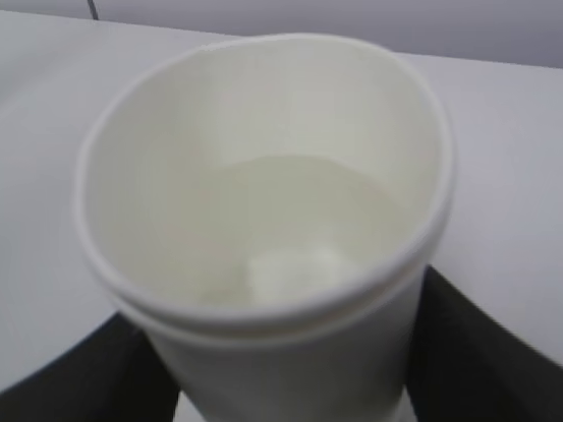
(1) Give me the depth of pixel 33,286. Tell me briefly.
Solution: Approximately 0.202 meters.
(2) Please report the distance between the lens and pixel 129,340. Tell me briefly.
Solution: It's about 0.087 meters away.
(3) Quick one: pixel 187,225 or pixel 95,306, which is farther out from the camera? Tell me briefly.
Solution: That would be pixel 95,306.
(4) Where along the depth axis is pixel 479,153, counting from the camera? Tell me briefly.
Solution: 0.236 meters.
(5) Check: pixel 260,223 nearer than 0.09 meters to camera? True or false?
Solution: False.
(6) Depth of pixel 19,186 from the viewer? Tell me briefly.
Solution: It's about 0.257 meters away.
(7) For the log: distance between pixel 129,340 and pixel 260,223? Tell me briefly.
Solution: ~0.061 meters
